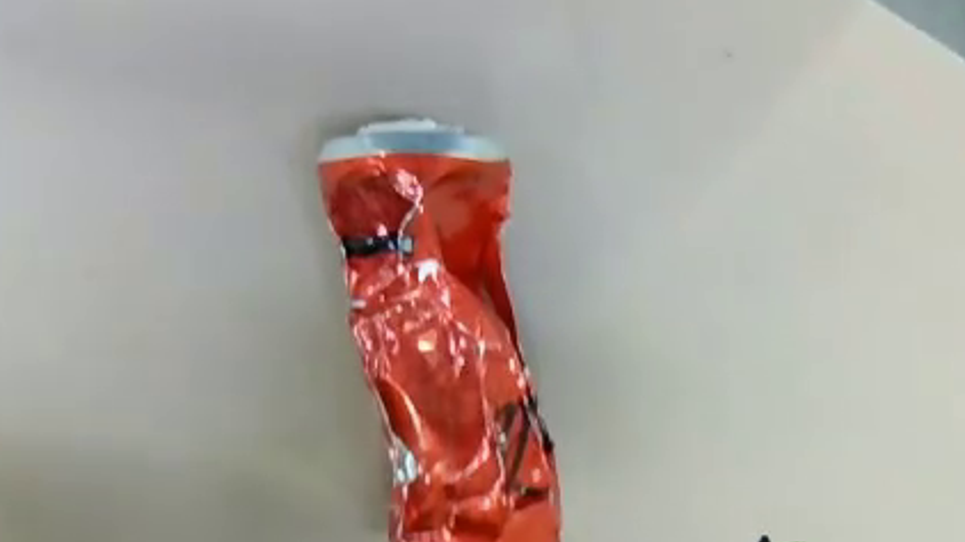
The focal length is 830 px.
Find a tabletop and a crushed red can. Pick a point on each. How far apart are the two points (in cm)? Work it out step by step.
Tabletop: at (19, 154), depth ≈ 21.5 cm
Crushed red can: at (437, 394), depth ≈ 21.9 cm
Offset across the image ≈ 14.4 cm
Depth offset = 21.9 - 21.5 = 0.4 cm
Distance = √(offset across the image² + depth offset²) = √(14.4² + 0.4²) = 14.4 cm
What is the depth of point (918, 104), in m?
0.278
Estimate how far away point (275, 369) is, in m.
0.244
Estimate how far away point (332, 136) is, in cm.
23.6
